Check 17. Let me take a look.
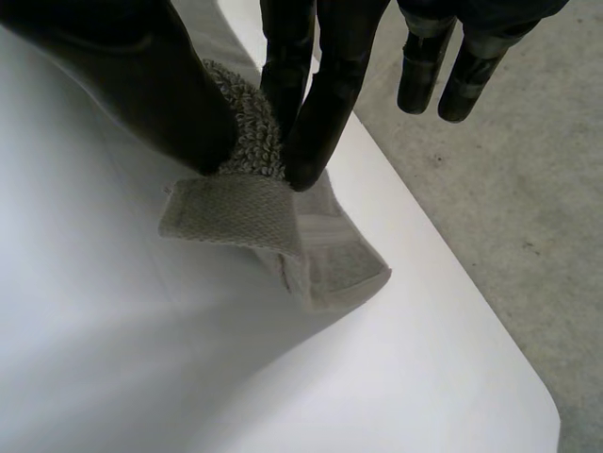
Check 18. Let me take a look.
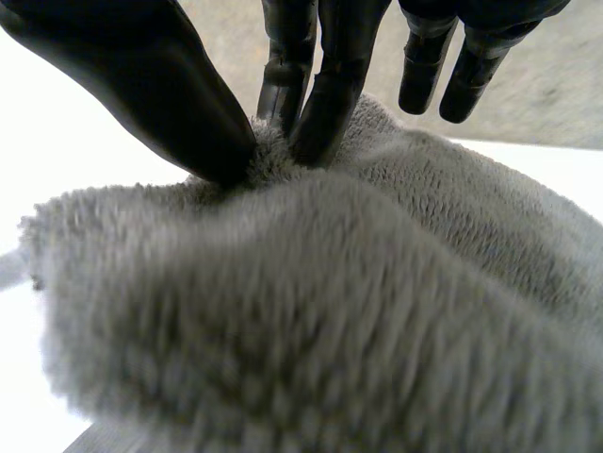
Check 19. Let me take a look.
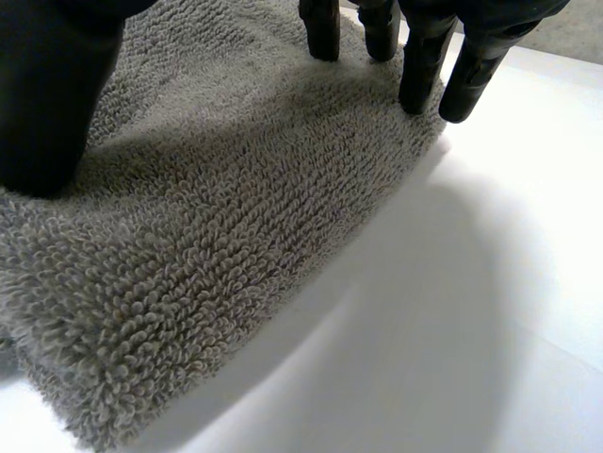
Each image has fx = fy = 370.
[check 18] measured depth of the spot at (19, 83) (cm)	63.2
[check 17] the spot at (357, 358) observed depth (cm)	33.1
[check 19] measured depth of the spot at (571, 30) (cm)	49.6
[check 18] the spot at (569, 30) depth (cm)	50.0
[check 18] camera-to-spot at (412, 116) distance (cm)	65.9
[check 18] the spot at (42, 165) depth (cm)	58.3
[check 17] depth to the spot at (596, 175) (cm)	53.0
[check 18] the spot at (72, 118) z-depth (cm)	71.2
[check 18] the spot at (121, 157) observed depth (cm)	59.6
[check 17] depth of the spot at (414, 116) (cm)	68.8
